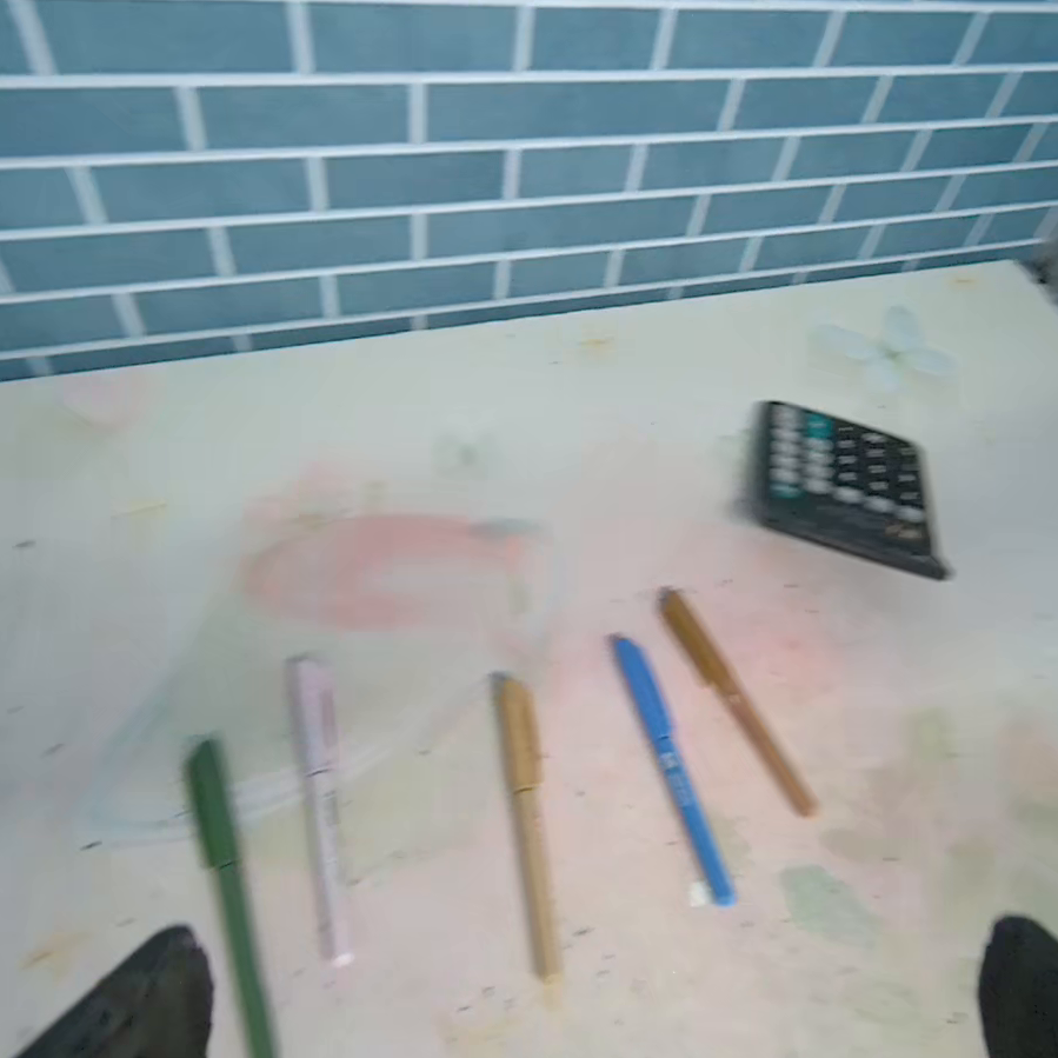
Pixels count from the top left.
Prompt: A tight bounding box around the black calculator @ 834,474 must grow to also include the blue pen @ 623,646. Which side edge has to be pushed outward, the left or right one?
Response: left

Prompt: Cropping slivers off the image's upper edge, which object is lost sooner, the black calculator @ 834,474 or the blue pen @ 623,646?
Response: the black calculator

